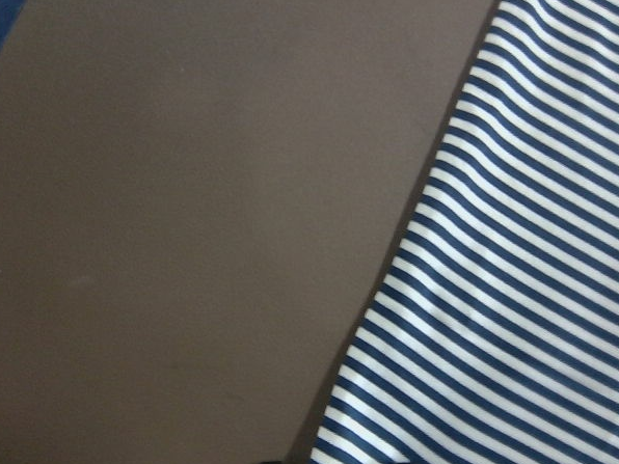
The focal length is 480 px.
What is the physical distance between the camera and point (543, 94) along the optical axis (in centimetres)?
17.0

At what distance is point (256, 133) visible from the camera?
16.7 cm

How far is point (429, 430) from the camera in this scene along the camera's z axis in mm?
155

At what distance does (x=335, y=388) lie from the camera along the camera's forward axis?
0.515ft

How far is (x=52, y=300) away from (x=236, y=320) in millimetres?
63

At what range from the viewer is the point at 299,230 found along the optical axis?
0.535 ft

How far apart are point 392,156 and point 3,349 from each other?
0.146 metres

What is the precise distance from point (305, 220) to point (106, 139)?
7.5 cm

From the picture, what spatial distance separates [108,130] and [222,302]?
7.2 cm

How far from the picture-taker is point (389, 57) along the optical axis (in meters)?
0.169

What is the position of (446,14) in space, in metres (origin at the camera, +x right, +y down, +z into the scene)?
(0.048, -0.077, 0.171)

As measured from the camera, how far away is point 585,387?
6.18 inches

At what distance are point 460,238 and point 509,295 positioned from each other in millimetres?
24

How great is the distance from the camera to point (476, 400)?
0.156 metres

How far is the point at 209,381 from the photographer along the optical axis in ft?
0.518

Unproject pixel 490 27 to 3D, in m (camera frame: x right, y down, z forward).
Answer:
(0.064, -0.072, 0.170)

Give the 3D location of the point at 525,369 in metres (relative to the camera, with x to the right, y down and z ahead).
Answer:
(0.070, 0.044, 0.157)

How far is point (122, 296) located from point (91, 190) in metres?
0.038
